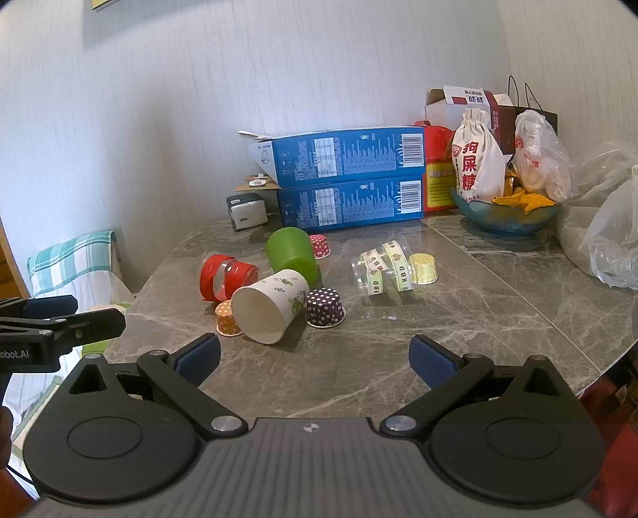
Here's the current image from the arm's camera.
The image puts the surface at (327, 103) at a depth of 0.634 metres.
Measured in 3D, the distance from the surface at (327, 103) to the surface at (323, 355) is 0.591 metres.
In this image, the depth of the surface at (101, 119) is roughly 0.605 metres.
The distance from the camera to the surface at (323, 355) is 0.296 metres.
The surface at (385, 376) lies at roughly 0.263 metres from the camera.
